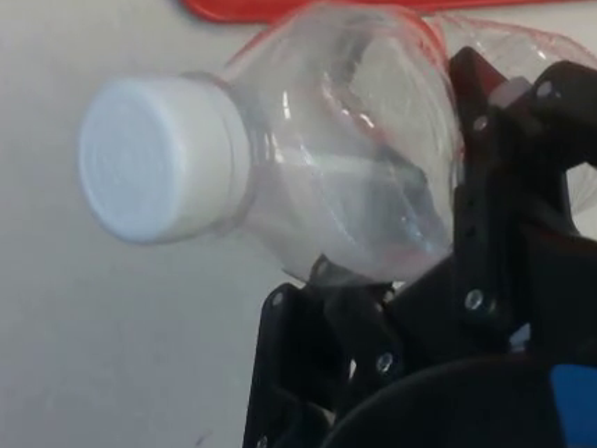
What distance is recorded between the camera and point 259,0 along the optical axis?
0.510 m

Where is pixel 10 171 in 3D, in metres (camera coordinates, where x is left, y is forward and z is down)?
(0.183, 0.551, -0.033)

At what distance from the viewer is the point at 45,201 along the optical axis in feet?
1.829

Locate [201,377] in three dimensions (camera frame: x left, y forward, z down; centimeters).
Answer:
(6.9, 60.4, 11.0)

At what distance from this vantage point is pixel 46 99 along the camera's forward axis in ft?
1.752

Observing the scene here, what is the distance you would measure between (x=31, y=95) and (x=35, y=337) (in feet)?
0.555

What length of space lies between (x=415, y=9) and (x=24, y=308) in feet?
1.068

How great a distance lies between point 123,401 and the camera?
61.1cm

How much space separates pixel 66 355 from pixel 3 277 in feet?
0.227

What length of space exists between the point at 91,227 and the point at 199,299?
0.283ft

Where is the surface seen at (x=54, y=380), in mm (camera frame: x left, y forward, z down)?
(171, 605, 111)

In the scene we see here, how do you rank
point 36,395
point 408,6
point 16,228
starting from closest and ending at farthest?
1. point 408,6
2. point 16,228
3. point 36,395

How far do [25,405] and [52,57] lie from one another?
250mm

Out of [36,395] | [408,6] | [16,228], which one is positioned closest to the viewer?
[408,6]

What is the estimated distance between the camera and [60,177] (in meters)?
0.551

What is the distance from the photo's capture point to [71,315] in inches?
23.12

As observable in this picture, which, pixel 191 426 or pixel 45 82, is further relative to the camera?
pixel 191 426

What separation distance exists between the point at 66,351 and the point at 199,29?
243 mm

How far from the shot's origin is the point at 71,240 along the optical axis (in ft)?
1.862

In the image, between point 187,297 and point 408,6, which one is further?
point 187,297

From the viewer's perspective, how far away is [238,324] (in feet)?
1.931

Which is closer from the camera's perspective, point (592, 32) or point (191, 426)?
point (592, 32)

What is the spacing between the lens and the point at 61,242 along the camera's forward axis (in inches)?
22.36
